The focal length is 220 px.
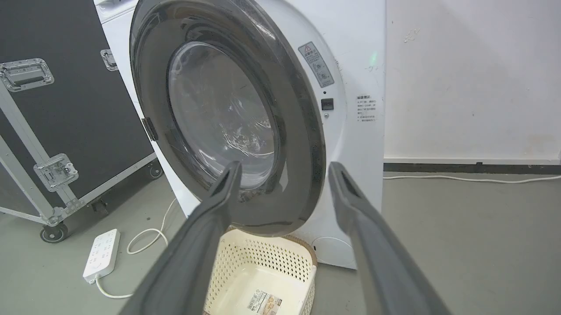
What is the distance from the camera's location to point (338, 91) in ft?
1.26

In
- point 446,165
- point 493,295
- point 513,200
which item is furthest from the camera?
point 446,165

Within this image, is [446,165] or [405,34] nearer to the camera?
[405,34]

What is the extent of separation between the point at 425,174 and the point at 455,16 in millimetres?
588

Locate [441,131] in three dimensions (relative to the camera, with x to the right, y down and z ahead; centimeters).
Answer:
(63.3, -9.7, 82.3)

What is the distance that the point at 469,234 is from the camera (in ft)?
2.05

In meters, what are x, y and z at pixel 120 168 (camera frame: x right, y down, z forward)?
(-0.843, 0.069, 1.122)

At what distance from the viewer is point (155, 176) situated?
137.8 centimetres

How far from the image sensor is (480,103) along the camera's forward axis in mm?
735

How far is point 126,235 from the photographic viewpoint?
0.93 meters

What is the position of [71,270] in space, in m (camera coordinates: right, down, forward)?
(-0.819, 0.454, 0.798)

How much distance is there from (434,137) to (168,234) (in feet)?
3.78

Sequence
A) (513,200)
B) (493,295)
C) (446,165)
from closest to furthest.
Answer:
(493,295) < (513,200) < (446,165)

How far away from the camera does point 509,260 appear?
53.2cm

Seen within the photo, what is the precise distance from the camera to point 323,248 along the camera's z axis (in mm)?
571

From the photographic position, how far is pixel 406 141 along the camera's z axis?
2.919 feet

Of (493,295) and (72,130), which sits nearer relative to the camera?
(493,295)

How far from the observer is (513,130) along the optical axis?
737 millimetres

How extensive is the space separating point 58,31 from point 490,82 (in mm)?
1684

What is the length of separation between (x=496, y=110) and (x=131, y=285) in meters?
1.39

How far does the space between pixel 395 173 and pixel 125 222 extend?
129.8 centimetres

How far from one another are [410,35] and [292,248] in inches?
31.32

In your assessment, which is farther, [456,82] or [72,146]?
[72,146]
